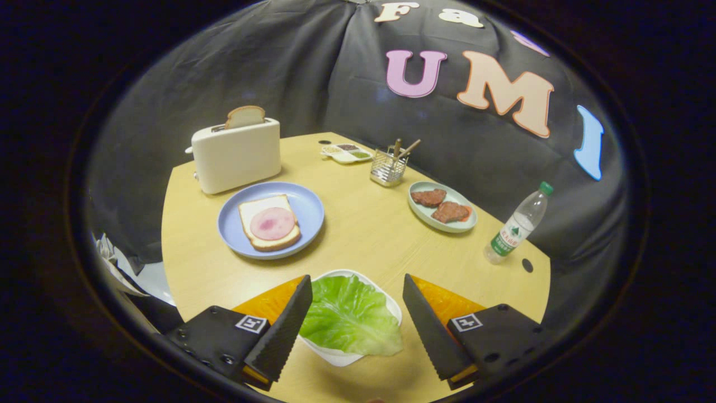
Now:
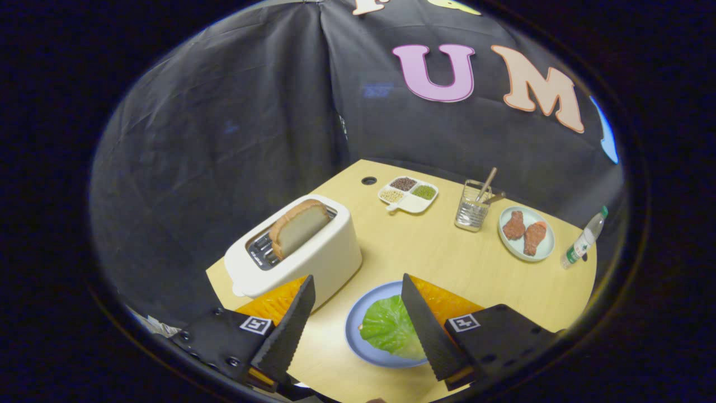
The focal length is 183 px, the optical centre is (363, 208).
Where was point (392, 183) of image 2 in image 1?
[339, 145]
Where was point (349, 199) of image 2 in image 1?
[299, 149]
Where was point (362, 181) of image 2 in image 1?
[319, 141]
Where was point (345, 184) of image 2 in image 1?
[306, 140]
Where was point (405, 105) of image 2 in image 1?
[379, 96]
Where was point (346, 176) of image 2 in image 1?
[310, 137]
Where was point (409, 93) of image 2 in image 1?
[385, 87]
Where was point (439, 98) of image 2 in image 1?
[406, 94]
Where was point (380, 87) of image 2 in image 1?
[365, 79]
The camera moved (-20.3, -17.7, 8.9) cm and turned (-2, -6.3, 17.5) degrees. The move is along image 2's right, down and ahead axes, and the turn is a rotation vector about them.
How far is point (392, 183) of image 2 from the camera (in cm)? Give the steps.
Same point in image 1: (339, 145)
Lens distortion: too large to triangulate
Estimated depth ≈ 58.7 cm
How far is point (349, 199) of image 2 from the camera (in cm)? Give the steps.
Same point in image 1: (299, 149)
Lens distortion: too large to triangulate
Estimated depth ≈ 57.1 cm
